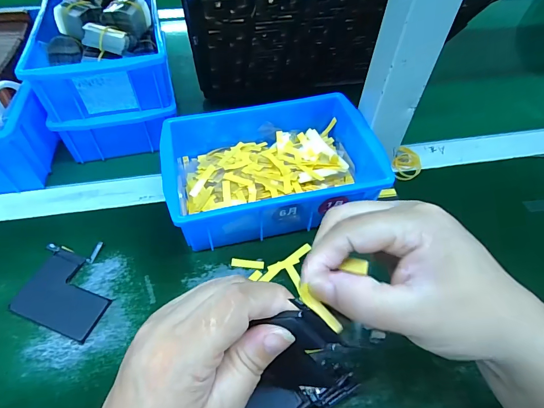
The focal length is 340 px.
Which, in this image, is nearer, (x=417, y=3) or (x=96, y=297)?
(x=417, y=3)

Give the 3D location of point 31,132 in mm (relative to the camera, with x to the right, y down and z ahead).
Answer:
(-251, -74, 348)

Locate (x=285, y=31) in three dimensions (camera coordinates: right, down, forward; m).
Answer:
(0.014, -0.177, 0.348)

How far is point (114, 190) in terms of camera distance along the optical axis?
376 millimetres

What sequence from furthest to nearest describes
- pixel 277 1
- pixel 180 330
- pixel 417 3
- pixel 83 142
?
pixel 83 142 > pixel 277 1 > pixel 417 3 > pixel 180 330

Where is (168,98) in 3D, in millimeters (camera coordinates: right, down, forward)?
(-112, -114, 365)

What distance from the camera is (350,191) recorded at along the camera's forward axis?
0.304 m

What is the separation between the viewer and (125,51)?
1.130 ft

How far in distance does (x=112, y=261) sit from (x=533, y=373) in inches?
12.19

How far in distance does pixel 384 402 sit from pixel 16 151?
15.22 inches

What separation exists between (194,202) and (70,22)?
0.768 ft

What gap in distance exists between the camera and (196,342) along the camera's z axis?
0.457 ft

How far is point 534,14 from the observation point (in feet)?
4.041

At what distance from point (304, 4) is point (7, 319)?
0.368 metres

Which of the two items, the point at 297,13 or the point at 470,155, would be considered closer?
the point at 297,13

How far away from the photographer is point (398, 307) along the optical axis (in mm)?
158

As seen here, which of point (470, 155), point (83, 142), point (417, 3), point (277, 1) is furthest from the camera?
point (470, 155)

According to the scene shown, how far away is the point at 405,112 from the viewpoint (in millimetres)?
333

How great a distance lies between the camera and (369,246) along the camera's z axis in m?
0.169

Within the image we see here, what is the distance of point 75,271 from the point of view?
0.309 meters

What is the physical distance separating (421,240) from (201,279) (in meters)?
0.206

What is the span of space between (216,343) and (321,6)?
11.61 inches

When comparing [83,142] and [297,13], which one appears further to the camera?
[83,142]
